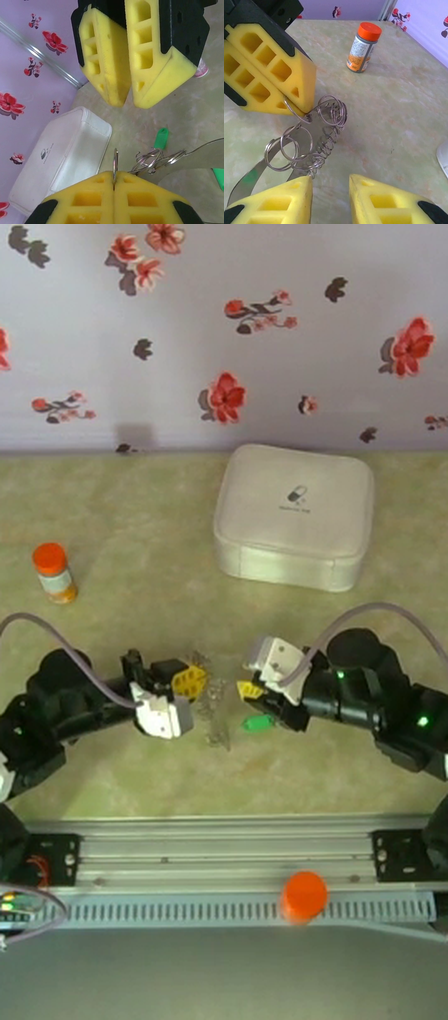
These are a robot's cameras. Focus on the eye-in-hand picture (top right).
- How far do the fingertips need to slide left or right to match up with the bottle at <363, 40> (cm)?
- 7.8 centimetres right
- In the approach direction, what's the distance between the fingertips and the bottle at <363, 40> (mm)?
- 362 millimetres
